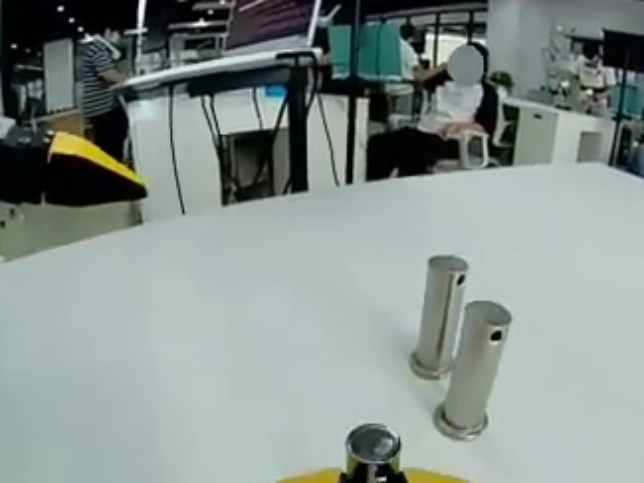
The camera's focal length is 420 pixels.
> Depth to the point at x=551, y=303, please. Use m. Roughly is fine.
0.27
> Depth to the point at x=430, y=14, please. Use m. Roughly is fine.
5.21
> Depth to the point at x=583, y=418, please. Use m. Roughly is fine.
0.17
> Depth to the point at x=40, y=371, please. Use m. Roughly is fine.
0.21
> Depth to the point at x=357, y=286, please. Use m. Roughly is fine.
0.30
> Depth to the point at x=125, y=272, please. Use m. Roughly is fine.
0.32
